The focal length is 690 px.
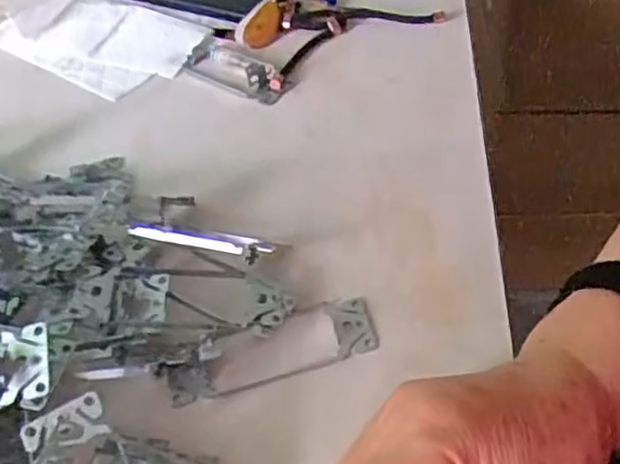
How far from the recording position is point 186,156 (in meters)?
0.470

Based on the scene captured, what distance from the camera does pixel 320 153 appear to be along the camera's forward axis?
46.5 cm

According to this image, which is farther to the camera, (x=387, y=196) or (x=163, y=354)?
(x=387, y=196)

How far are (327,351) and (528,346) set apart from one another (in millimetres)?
106

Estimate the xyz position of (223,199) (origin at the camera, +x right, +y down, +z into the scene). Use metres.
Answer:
(-0.053, -0.021, 0.437)

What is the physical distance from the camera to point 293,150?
1.529 ft

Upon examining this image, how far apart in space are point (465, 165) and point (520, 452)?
0.216m

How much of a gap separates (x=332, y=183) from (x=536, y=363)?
0.196 m

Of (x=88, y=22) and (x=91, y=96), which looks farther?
(x=88, y=22)

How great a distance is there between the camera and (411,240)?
40.3 cm

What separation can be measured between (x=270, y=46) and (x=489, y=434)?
0.375 m

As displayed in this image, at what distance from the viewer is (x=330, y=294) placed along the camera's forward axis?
1.250 feet

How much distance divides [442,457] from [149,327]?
0.174 m

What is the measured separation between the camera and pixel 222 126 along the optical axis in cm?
48.6

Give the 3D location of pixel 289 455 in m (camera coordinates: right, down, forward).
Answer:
(-0.009, 0.103, 0.328)

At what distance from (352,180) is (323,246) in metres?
0.059

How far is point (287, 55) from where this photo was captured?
0.534 meters

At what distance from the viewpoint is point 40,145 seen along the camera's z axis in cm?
48.9

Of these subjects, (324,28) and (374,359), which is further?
(324,28)

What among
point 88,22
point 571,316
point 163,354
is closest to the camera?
point 571,316

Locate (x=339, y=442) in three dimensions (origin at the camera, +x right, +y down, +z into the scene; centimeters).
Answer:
(1.5, 10.0, 33.2)

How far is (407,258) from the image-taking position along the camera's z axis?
394 mm

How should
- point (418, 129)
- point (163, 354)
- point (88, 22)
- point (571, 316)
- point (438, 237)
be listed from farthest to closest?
point (88, 22) → point (418, 129) → point (438, 237) → point (163, 354) → point (571, 316)
